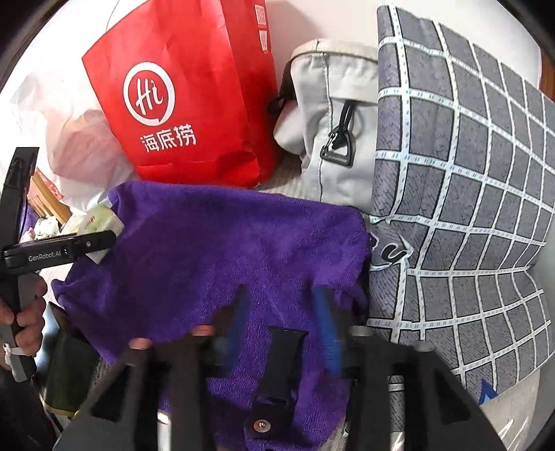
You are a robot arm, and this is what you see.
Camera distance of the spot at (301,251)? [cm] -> 18.9 centimeters
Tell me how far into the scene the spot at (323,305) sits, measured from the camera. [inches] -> 3.9 inches
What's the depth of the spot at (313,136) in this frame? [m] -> 0.200 meters
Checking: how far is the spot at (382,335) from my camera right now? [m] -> 0.114 meters
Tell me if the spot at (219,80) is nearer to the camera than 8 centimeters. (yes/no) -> No
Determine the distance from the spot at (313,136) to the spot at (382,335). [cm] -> 18.8 centimeters
